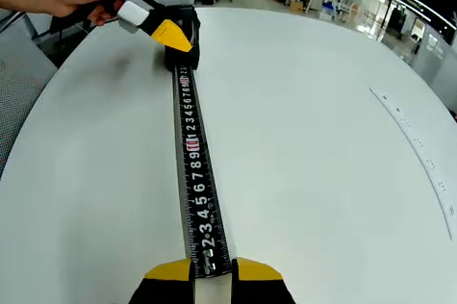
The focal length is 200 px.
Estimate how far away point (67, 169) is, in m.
0.163
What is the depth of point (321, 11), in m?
3.166
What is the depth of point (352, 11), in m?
2.945
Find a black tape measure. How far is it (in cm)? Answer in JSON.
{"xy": [210, 259], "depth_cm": 11.1}
